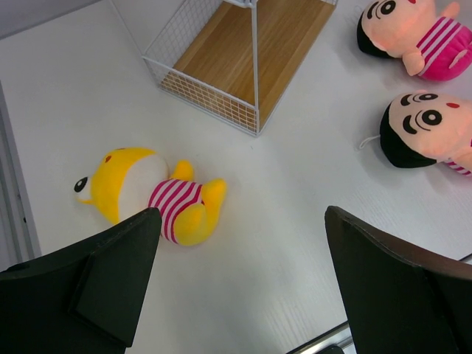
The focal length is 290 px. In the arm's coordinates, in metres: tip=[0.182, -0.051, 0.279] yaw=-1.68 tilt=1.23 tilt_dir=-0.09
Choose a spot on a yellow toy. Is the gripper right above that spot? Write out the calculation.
Yellow toy: at (130, 182)
Where the gripper would land: (256, 258)
Offset right in the picture ≈ -0.152 m
Offset up in the picture ≈ 0.085 m
Picture right, in the arm's axes = (cos(yaw), sin(yaw)) = (cos(-1.68), sin(-1.68)) = (-0.109, -0.994)
Picture up, in the arm's axes = (-sin(yaw), cos(yaw)) = (0.994, -0.109)
Move = offset right × picture right + offset up × picture up = -0.152 × (-0.109, -0.994) + 0.085 × (0.994, -0.109) = (0.101, 0.142) m
New position = tip + move = (0.182, -0.051) + (0.101, 0.142) = (0.283, 0.091) m
Distance to move = √(0.101² + 0.142²) = 0.174 m
Lined up (within 0.02 m)? 0.174 ≥ 0.02, so no
